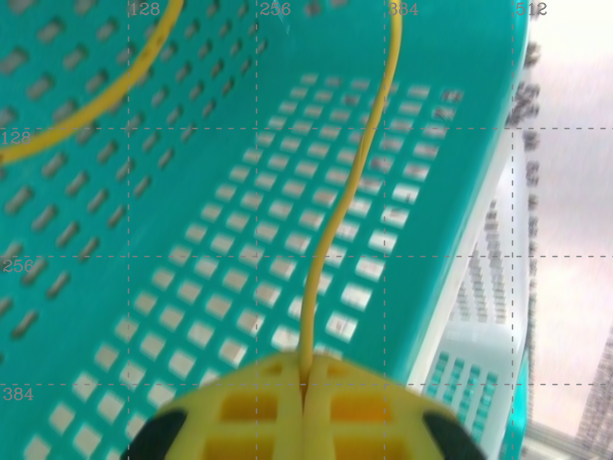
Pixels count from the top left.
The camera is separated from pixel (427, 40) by 15 centimeters.
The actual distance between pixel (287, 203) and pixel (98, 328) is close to 8 centimeters.
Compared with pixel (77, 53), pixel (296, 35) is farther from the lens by 6 centimeters.
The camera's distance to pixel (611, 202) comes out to 25 centimeters.
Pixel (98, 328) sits 13 centimeters from the camera.
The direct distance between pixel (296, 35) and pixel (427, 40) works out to 6 centimeters.
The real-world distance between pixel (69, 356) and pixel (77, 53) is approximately 10 centimeters.
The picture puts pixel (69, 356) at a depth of 12 centimeters.
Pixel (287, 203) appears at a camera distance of 14 centimeters.
